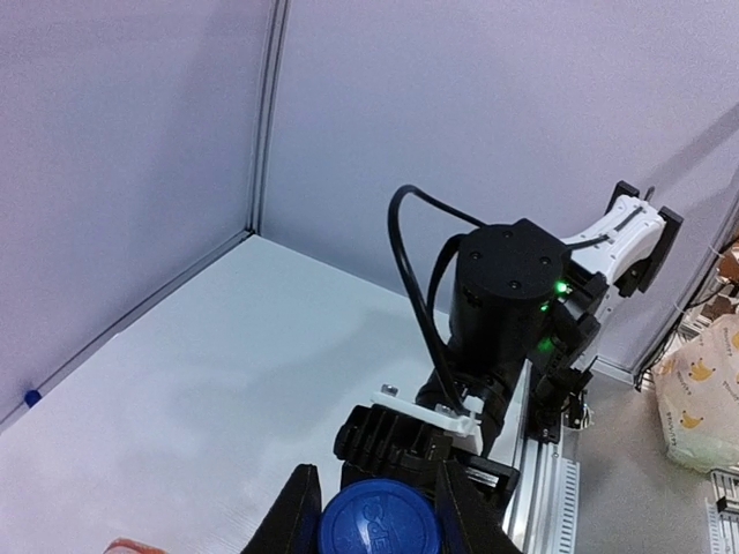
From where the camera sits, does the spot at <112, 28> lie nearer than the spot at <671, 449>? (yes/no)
Yes.
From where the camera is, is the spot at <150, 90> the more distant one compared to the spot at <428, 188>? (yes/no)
No.
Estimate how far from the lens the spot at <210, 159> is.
72 centimeters.
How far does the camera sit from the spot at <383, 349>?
73 centimeters.
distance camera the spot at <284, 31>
69 centimeters.
